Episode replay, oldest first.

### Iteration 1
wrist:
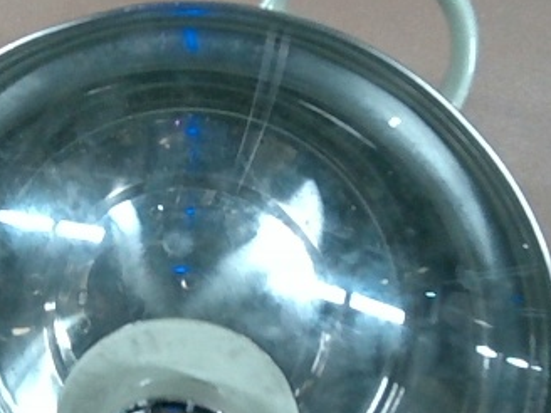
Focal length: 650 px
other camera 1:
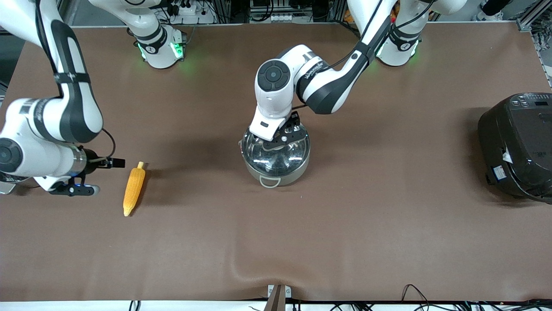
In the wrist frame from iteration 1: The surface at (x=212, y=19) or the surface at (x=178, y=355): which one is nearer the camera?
the surface at (x=178, y=355)
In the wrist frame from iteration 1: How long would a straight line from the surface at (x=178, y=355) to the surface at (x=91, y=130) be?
9.4 cm

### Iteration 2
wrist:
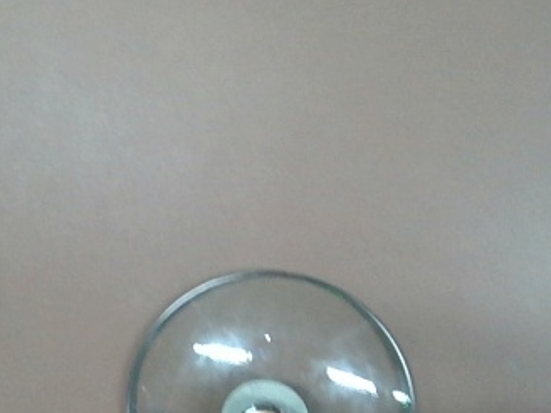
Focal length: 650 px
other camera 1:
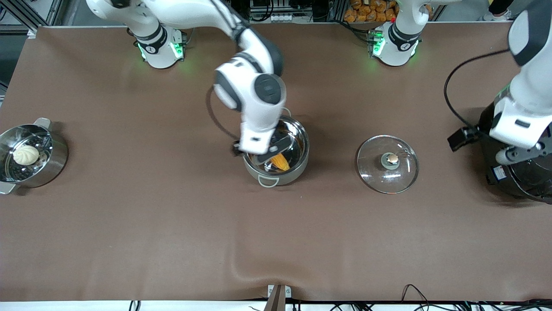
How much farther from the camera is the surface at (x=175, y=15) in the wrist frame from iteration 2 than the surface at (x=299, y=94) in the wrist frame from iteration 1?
33.8 cm
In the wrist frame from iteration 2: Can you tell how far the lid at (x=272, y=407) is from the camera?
49.4 cm
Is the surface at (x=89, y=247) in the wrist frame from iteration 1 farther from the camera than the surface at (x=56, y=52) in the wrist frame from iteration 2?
no
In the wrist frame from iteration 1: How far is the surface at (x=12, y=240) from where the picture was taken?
22.8 cm
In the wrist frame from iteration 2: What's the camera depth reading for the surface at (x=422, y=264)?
55.0 cm
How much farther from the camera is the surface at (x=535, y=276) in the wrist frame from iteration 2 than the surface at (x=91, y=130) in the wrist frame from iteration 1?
33.2 cm
